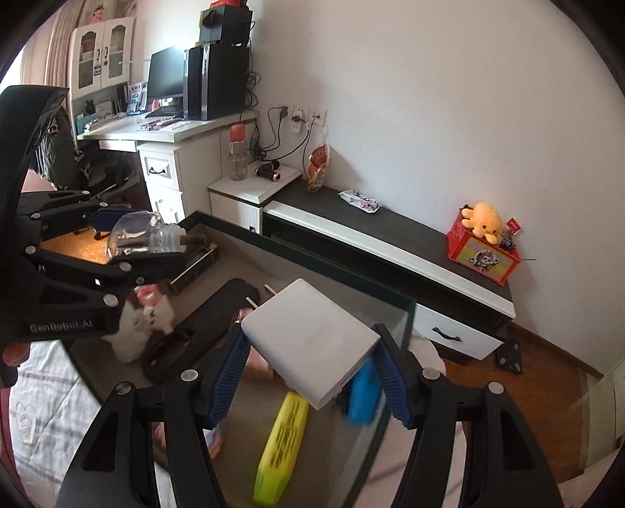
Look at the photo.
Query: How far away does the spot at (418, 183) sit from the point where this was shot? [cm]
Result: 97.6
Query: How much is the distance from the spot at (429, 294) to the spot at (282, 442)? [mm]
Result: 900
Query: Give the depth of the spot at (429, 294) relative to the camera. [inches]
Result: 35.0
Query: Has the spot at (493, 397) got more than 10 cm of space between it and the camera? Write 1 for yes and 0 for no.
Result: 0
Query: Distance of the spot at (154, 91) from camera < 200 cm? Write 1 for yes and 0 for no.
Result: 1
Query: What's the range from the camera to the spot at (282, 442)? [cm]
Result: 15.3
